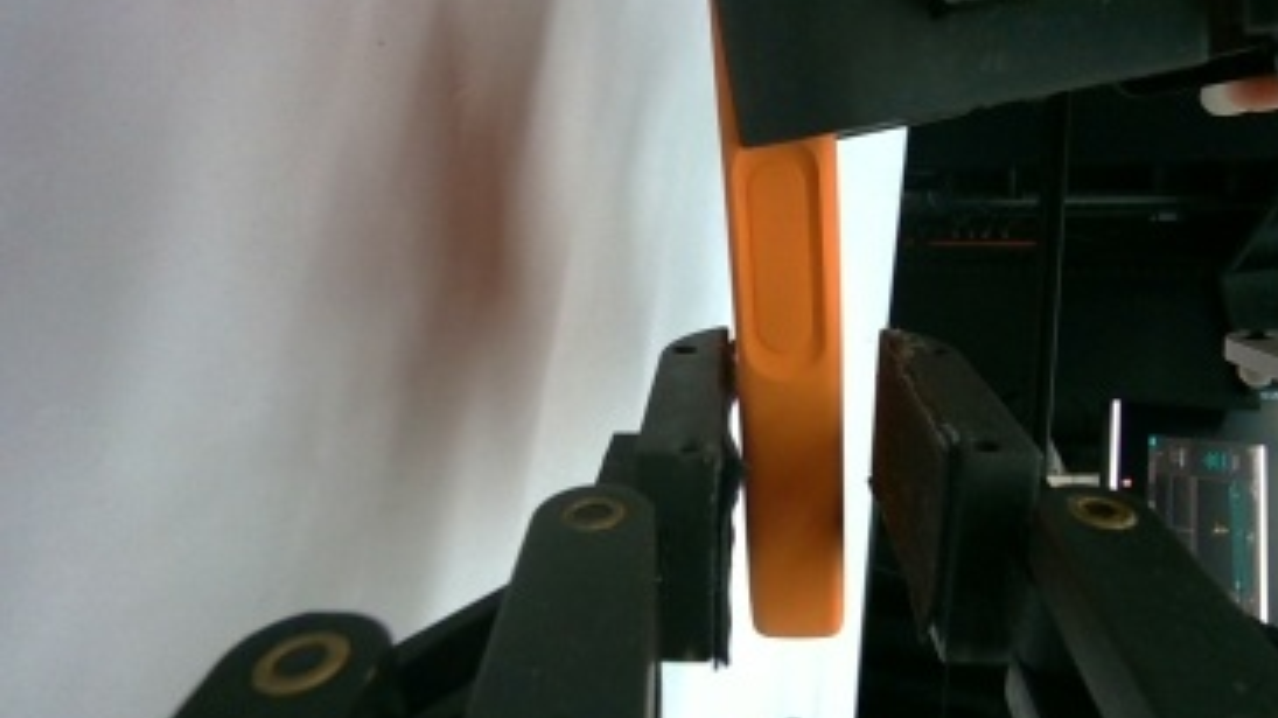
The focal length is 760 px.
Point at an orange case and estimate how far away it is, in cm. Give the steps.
Location: (782, 176)
Edges: (737, 338), (838, 331)
Span in pixels = √((838 − 737)² + (338 − 331)²) = 101 px
True span ≈ 1.2 cm
Depth = focal length × true span / span in pixels = 760 × 1.2 / 101 = 9.0 cm
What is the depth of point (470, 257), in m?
0.138
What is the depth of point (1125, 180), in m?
1.785
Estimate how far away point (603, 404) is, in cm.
18.2
